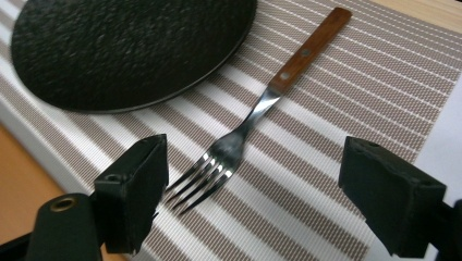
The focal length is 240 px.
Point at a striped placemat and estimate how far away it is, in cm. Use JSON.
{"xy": [371, 92], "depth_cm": 17.2}
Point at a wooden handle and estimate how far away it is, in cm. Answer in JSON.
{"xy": [288, 75], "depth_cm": 17.2}
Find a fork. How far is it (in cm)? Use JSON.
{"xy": [216, 166], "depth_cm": 16.1}
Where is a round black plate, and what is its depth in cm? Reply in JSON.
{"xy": [109, 56], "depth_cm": 20.0}
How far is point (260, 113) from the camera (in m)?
0.170
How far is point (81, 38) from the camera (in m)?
0.211
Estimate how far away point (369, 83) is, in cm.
17.6
